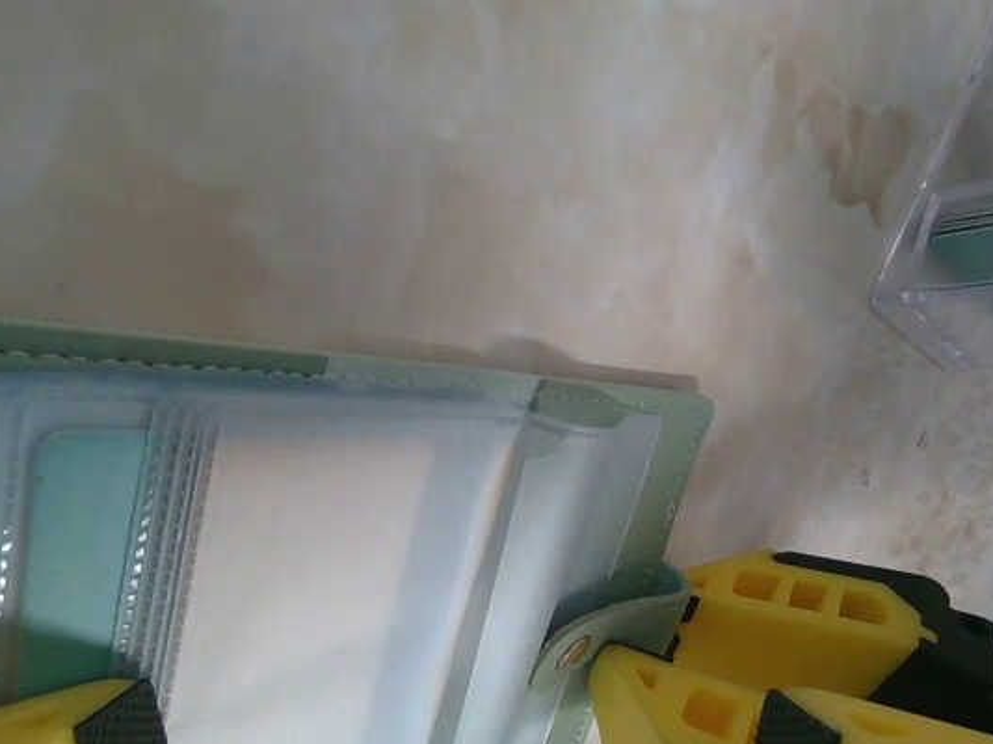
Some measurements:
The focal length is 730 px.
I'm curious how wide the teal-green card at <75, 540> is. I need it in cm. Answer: 1.0
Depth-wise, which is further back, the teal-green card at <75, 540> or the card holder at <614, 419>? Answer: card holder
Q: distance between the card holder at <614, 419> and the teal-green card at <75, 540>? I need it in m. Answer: 0.098
